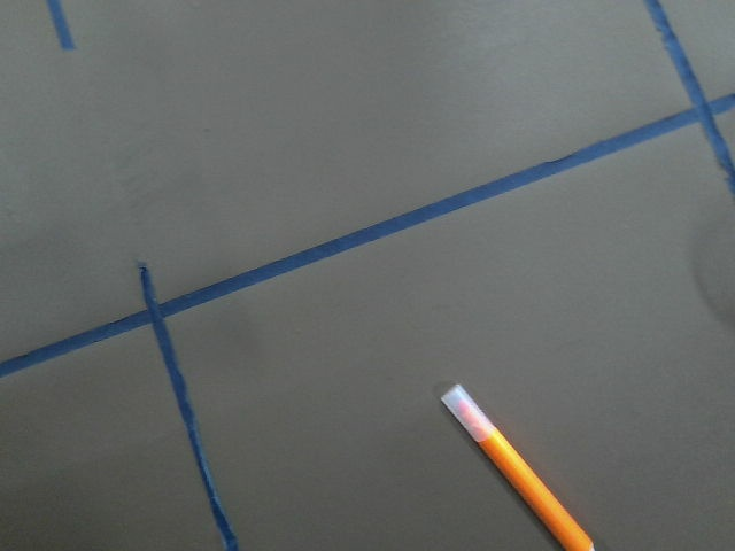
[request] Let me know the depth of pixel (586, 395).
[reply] Estimated at 35.1 centimetres.
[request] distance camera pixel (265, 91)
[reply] It's about 38.3 centimetres away.
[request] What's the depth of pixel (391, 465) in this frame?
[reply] Approximately 35.7 centimetres.
